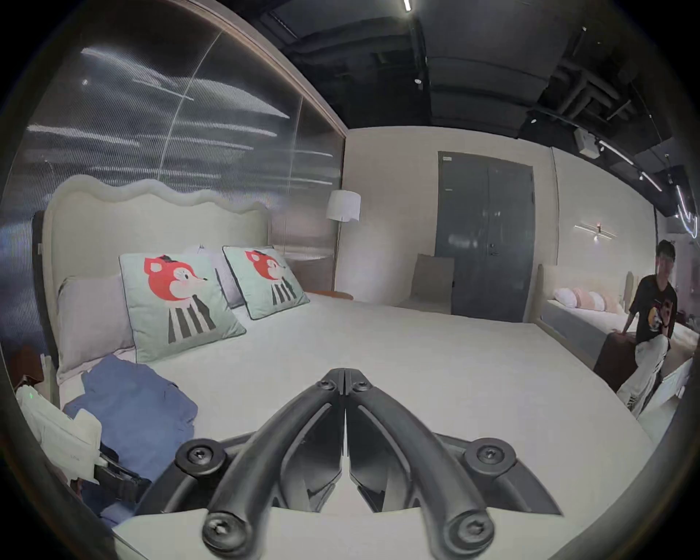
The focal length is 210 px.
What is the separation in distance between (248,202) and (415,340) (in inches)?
54.09

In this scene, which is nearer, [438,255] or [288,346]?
[288,346]

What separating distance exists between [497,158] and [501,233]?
1.084m

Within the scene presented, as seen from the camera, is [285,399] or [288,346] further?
[288,346]

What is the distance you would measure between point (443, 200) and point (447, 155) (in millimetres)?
680

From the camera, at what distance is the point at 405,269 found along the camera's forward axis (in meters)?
2.701

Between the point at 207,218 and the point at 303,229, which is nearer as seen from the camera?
the point at 207,218

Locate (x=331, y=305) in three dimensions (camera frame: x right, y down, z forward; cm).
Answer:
(-10.7, 13.9, 118.7)

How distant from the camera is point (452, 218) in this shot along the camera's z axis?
7.920 feet

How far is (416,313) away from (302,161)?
1839mm

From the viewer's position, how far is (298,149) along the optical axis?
5.903 feet

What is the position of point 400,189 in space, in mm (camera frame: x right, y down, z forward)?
(688, -1243, 2591)

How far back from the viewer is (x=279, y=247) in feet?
5.695

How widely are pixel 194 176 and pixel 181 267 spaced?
0.686m

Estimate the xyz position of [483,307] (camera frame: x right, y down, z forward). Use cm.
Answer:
(179.6, 34.8, 241.1)

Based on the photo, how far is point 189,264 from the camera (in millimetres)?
621

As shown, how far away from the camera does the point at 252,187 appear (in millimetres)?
1340

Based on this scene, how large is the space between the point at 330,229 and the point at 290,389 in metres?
2.462

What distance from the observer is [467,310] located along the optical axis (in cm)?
249.4

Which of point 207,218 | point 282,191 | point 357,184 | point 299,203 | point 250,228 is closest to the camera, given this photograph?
point 207,218

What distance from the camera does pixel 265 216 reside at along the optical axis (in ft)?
4.815

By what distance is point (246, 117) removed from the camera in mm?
1109

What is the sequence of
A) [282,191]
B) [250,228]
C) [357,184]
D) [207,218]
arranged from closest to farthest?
[207,218]
[250,228]
[282,191]
[357,184]
